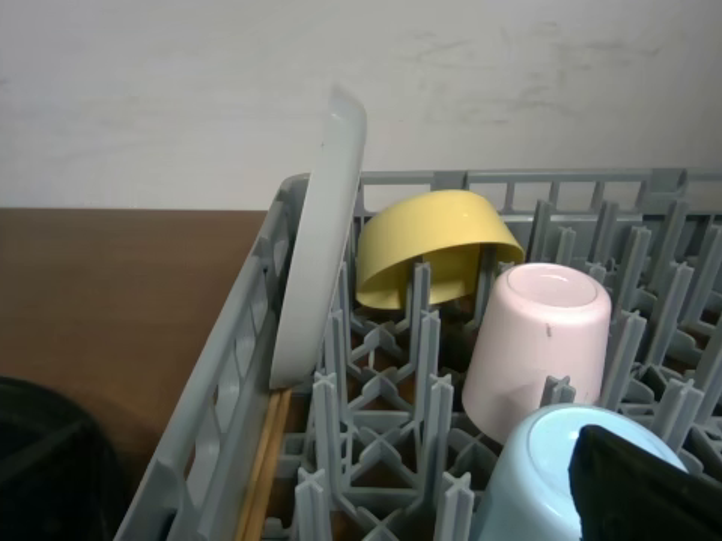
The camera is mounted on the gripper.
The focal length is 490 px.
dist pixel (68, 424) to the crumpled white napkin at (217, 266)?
no crumpled white napkin in this image
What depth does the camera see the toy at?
no toy in this image
Please report the distance between the lens and the thin tan strip.
~0.282 m
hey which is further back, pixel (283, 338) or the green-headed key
not in this picture
